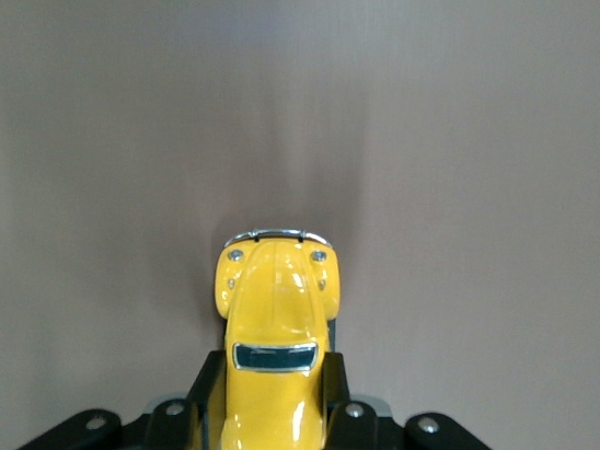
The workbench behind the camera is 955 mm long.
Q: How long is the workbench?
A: The workbench is 955 mm long.
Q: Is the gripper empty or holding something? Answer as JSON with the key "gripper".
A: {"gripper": "holding something"}
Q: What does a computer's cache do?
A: It keeps frequently used data close at hand so it can be accessed faster.
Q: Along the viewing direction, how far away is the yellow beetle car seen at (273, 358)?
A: 14.5 cm
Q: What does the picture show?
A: A shiny yellow toy car is held between two black gripper fingers above a plain grey surface.
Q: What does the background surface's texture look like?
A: It looks smooth and plain, with soft shadows on it.
